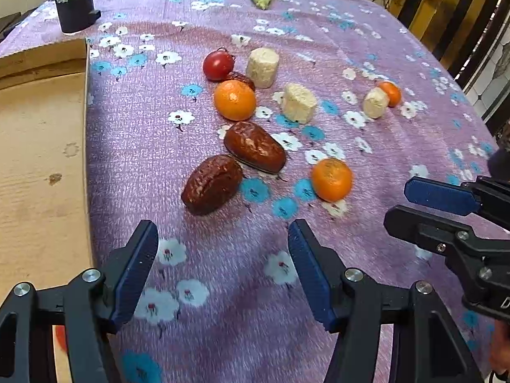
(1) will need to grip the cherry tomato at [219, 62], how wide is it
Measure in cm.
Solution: 3.3
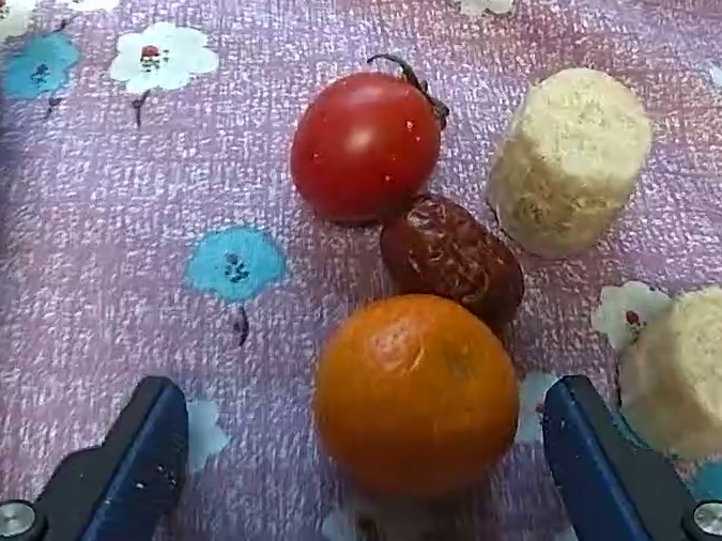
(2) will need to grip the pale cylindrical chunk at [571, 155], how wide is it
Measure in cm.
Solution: 2.9
